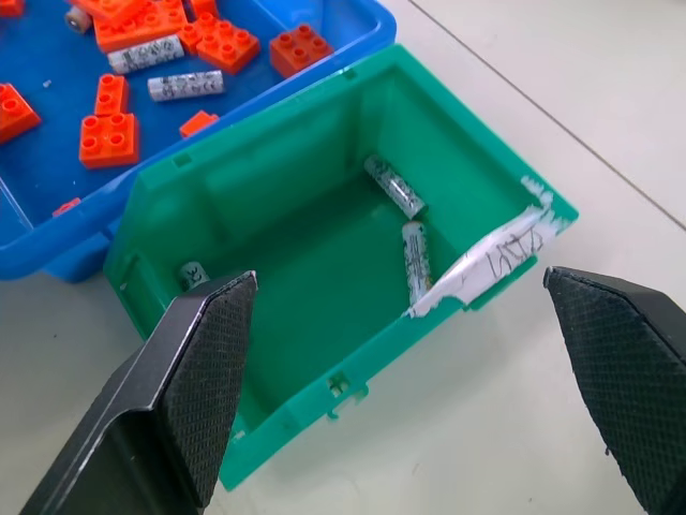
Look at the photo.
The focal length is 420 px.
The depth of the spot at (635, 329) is 6.9 cm.
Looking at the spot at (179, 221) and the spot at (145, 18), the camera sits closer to the spot at (179, 221).
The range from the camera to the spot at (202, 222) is 20.9 cm.
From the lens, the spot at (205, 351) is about 7.0 cm away.
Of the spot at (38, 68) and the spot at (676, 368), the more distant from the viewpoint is the spot at (38, 68).
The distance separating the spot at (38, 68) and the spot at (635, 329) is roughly 36.1 cm.
